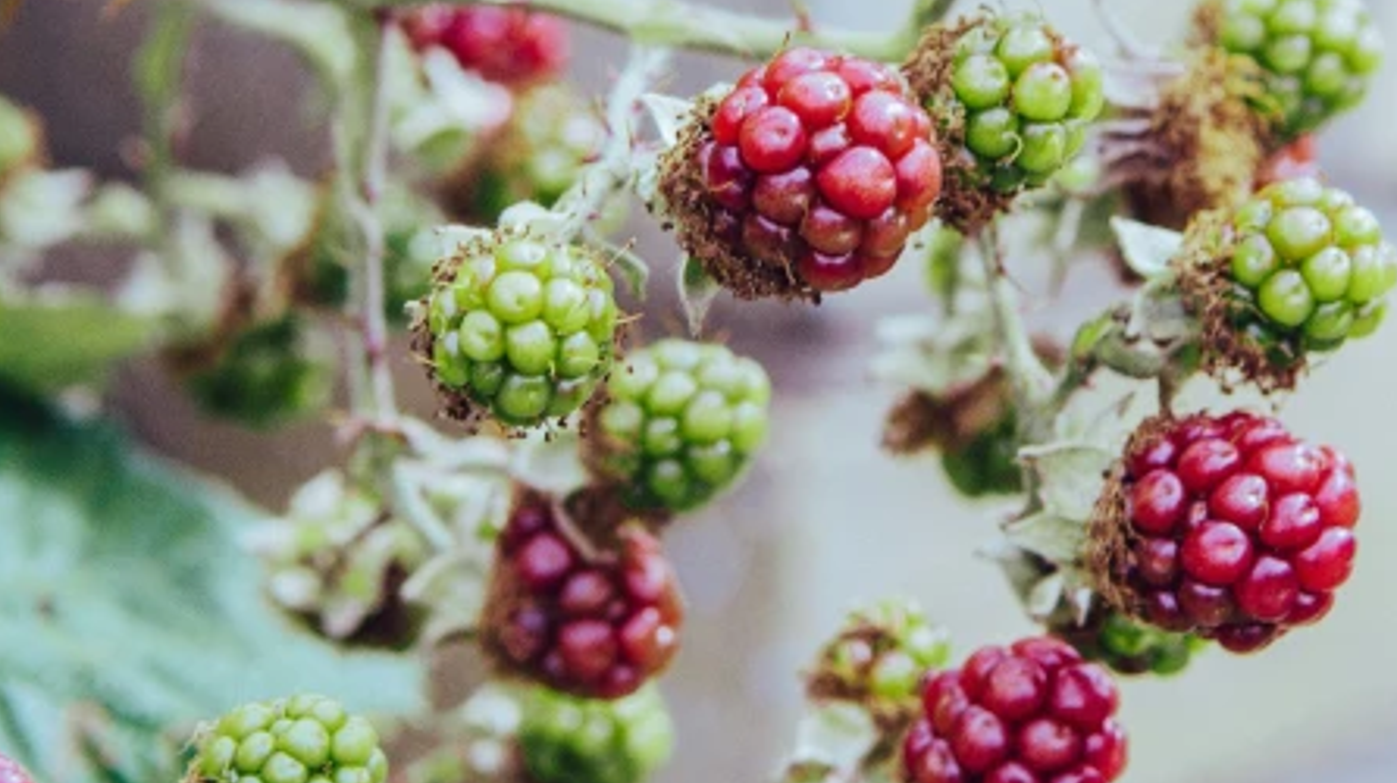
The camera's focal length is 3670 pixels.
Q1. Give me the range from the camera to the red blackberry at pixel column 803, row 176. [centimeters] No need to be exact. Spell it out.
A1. Nineteen centimetres.

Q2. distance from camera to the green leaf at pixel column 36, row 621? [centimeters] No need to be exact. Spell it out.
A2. Twenty-seven centimetres.

